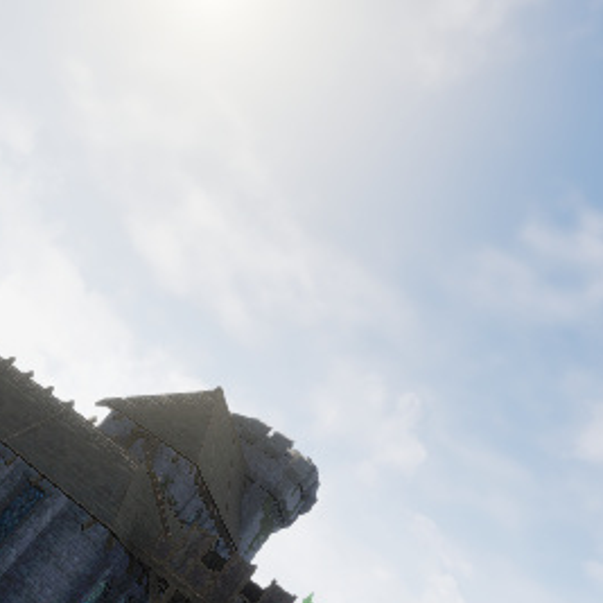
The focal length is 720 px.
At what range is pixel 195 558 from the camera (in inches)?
1105

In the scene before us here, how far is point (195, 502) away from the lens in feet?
133

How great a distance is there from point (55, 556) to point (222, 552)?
76.0 feet

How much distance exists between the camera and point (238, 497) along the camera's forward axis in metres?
50.2

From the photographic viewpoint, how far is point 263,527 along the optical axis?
53.9m

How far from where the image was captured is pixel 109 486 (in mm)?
28522

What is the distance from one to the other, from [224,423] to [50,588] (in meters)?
20.6

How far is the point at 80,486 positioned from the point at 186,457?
33.6 feet

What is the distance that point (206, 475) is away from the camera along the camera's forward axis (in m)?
40.0

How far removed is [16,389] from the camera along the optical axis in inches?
1272

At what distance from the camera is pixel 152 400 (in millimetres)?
41520

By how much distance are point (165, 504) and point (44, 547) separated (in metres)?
8.22

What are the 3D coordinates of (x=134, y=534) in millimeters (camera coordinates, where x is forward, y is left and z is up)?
(29360, 7148, -9948)

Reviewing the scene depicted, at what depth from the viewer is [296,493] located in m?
55.0

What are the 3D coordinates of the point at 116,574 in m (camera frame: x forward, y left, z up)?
(29.81, 8.07, -11.92)

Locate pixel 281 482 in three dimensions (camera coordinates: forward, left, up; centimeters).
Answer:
(5230, 173, -1346)

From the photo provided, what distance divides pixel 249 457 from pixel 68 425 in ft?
79.9
